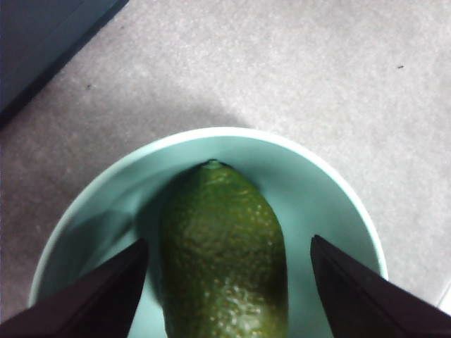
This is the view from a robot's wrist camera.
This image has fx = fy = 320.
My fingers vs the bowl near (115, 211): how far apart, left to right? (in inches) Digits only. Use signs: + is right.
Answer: -1.8
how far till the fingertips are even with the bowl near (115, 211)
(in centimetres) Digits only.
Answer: 0.5
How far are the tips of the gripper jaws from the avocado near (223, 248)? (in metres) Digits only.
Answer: 0.017
